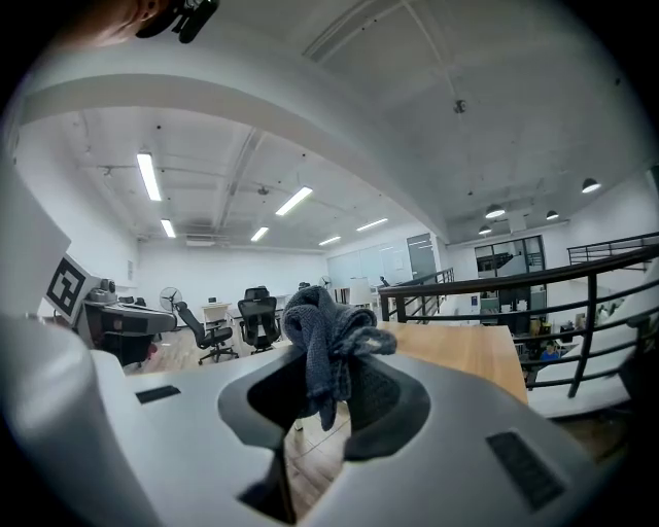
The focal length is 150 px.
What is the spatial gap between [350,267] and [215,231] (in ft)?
17.342

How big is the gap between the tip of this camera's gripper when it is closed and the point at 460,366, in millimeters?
641

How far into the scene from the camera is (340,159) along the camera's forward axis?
1.159 m

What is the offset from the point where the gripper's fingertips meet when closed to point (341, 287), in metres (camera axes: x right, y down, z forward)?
(0.525, 0.902, 6.732)

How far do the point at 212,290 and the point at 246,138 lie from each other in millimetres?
4816

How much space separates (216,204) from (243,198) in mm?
767

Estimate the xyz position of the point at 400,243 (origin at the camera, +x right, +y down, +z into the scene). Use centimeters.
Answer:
(251.8, -81.8, 525.5)

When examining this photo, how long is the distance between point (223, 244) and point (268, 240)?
65.86 inches

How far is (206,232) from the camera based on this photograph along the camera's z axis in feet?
14.076

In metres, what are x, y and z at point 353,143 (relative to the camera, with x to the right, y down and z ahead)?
(0.201, -1.027, 1.095)

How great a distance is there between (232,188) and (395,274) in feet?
17.958

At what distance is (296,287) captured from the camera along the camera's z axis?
6498 mm

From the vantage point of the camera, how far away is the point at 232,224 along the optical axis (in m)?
4.732

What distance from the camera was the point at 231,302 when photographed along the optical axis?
4.912 m

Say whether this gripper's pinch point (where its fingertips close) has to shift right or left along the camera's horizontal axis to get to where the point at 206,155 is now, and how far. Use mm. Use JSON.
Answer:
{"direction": "left", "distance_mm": 2022}

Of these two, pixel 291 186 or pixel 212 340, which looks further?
pixel 291 186

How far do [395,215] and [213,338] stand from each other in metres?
6.074

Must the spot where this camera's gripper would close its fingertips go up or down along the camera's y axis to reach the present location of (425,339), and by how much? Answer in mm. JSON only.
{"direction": "down", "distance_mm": 332}

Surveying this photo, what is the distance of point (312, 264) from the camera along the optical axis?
278.28 inches

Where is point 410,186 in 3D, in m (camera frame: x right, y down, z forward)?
(1.281, -1.264, 2.152)

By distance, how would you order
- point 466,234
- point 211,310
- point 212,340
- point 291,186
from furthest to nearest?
point 466,234
point 211,310
point 291,186
point 212,340

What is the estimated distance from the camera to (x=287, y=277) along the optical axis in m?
6.365

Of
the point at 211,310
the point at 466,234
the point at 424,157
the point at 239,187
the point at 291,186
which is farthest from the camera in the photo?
the point at 466,234

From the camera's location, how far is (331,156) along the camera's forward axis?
1.120 m

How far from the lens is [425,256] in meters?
4.658

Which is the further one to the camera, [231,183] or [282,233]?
[282,233]

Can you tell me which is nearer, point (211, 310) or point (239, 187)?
point (239, 187)
